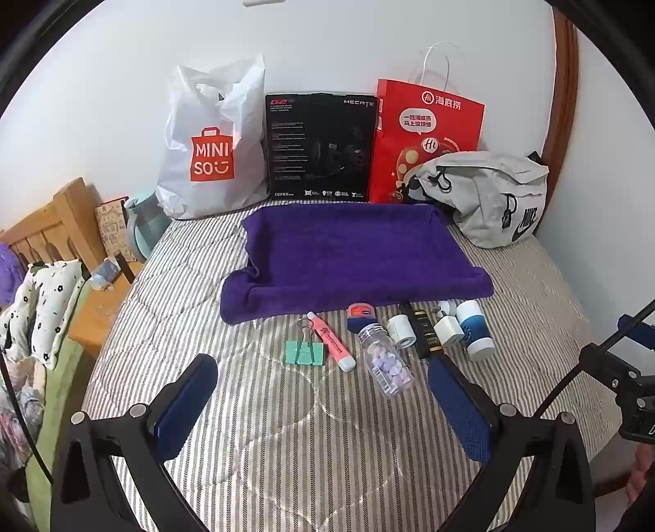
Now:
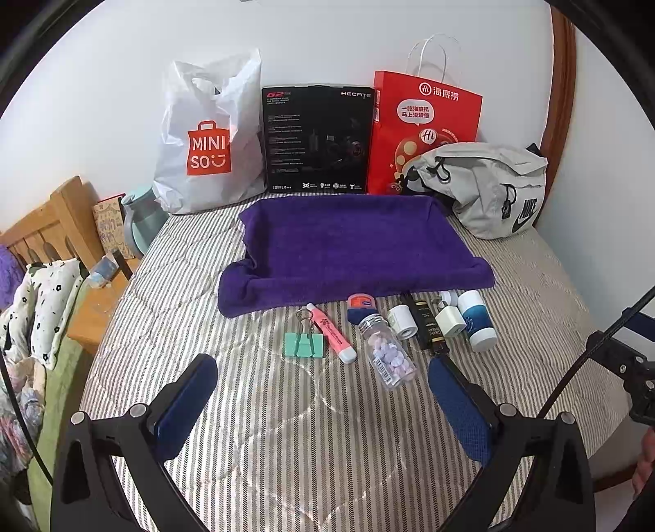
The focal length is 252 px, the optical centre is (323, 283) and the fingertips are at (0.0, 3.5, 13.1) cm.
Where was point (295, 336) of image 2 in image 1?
[295, 344]
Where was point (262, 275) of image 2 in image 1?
[264, 283]
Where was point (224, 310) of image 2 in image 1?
[226, 317]
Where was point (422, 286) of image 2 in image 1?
[421, 296]
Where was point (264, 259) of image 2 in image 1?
[266, 267]
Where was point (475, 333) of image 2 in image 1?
[473, 342]
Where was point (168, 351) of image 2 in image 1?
[170, 356]
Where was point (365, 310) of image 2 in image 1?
[365, 320]
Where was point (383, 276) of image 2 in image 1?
[383, 285]
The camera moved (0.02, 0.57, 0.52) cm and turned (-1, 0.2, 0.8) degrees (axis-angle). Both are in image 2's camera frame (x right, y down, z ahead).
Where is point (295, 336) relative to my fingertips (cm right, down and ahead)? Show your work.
Same point in image 1: (295, 344)
Lens distortion: small
With the camera's turn undone = (295, 344) rotated by (1, -0.2, -0.8) degrees = (295, 340)
Parallax in y = 340 − 336 = 4 px, too small to triangulate
Depth by eye ≈ 27.7 cm
Right of the camera ≈ -3.2 cm
Down from the camera ≈ 6.0 cm
Offset = (right, down, depth) − fingertips = (-3.2, 6.0, 27.7) − (0.0, 3.5, 13.1) = (-3.2, 2.5, 14.6) cm
Would closing now pinch that exact spot? no
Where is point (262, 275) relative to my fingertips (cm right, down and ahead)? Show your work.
Same point in image 1: (264, 283)
Lens distortion: small
With the camera's turn undone = (264, 283) rotated by (1, -0.2, -0.8) degrees = (263, 279)
Parallax in y = 279 − 275 = 4 px, too small to triangulate
Depth by eye ≈ 33.5 cm
Right of the camera ≈ -8.3 cm
Down from the camera ≈ -1.1 cm
Offset = (right, down, depth) − fingertips = (-8.3, -1.1, 33.5) − (0.0, 3.5, 13.1) = (-8.3, -4.6, 20.4) cm
Would closing now pinch that exact spot? no
